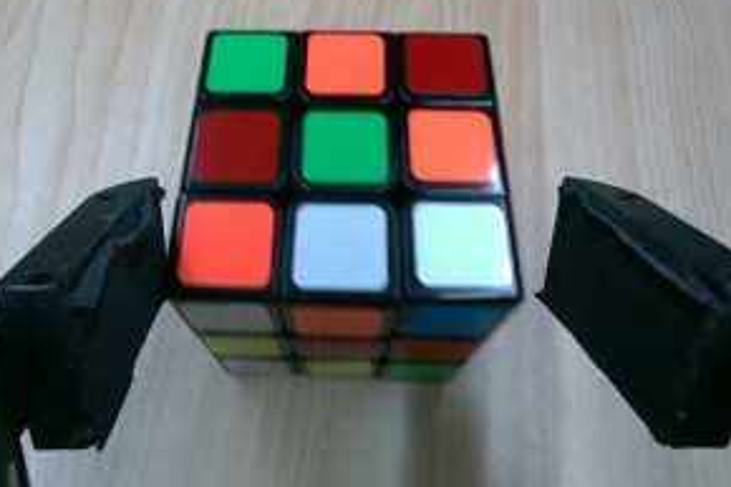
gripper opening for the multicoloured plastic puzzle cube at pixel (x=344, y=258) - 4.8 cm
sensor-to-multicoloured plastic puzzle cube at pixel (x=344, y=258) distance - 7.8 cm
